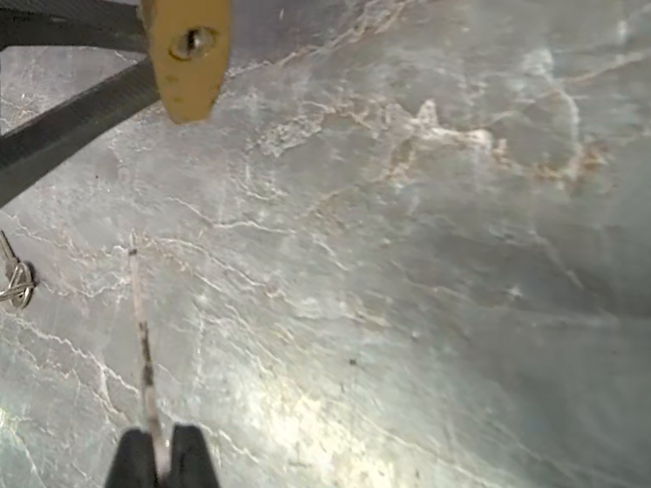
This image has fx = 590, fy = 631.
Q: Compare the depth of the point at (365, 473) and the point at (152, 23); which is closer to the camera?
A: point at (152, 23)
Q: What depth would a depth sensor at the camera report for the point at (285, 327)? I need it in centimeters.
A: 17.1
Q: Work out how far the point at (400, 325) is from the camera's viewpoint. I need it in centimeters.
A: 15.5
